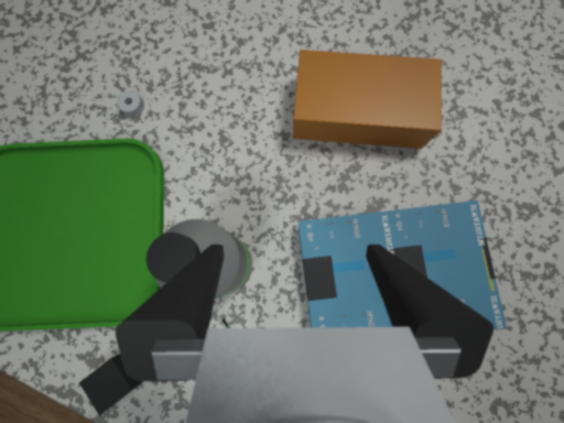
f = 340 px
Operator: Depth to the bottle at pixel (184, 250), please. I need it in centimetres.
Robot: approximately 20.4cm
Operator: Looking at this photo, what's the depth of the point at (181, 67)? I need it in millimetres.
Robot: approximately 415mm
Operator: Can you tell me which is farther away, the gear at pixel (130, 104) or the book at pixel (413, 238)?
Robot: the gear
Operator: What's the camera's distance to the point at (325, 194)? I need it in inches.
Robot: approximately 15.1in
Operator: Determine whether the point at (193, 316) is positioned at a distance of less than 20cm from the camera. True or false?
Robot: true
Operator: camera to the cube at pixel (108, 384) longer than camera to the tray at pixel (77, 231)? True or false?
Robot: false
